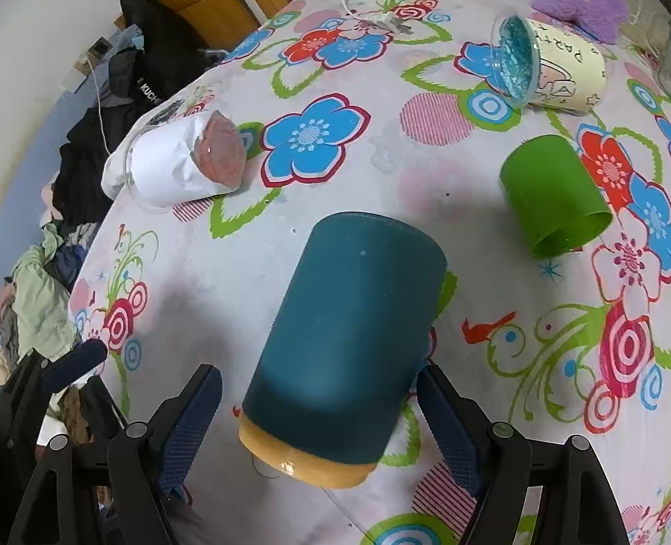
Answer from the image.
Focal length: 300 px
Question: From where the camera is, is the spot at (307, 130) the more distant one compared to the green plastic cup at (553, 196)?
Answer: Yep.

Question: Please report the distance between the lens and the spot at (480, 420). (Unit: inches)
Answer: Around 3 inches.

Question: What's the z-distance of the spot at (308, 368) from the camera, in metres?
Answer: Around 0.10 metres.

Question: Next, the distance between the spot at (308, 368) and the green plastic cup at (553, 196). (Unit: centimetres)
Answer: Around 13 centimetres.

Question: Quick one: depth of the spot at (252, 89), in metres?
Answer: Around 0.25 metres.

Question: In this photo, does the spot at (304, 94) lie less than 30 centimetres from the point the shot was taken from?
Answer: Yep.

